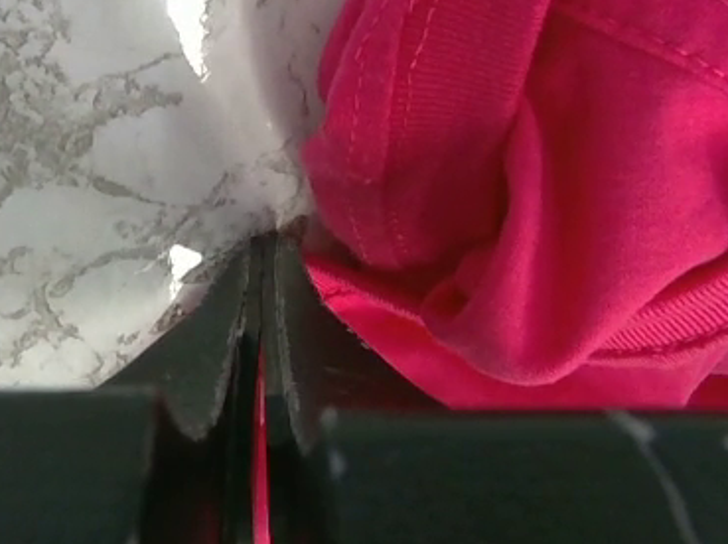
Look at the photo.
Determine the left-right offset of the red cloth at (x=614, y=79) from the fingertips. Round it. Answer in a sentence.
With respect to the gripper tips, the lateral displacement of the red cloth at (x=614, y=79) is 5 centimetres to the right.
